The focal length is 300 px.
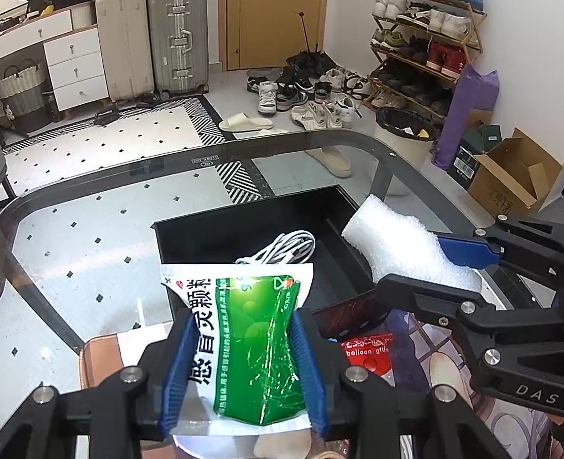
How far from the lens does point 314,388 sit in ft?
0.257

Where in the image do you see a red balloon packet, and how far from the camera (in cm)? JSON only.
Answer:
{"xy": [366, 347], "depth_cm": 21.8}

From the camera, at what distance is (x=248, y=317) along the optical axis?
0.115 meters

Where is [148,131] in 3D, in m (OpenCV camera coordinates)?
(-0.659, -0.501, 1.364)

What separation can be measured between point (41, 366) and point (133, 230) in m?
0.516

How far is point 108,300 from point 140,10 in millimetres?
1552

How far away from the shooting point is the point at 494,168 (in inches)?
40.61

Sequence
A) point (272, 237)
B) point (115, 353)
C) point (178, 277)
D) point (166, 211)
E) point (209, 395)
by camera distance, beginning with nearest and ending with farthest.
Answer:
point (209, 395) < point (178, 277) < point (115, 353) < point (272, 237) < point (166, 211)

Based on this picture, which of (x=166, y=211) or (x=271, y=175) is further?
(x=271, y=175)

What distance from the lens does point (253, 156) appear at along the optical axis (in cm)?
50.0

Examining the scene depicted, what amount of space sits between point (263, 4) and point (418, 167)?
1.830 m

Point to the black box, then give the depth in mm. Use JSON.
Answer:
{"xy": [198, 231], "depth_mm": 249}

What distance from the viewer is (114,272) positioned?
76.6cm

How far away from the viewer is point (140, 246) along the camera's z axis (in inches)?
33.34

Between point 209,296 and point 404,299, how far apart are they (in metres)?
0.094

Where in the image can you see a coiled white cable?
(287, 248)

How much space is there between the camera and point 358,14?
6.000 feet

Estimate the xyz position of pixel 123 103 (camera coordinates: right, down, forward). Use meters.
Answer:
(-0.965, -0.802, 1.579)

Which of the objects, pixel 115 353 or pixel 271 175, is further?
pixel 271 175

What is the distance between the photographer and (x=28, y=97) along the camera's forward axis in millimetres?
1245

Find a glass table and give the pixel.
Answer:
(75,226)
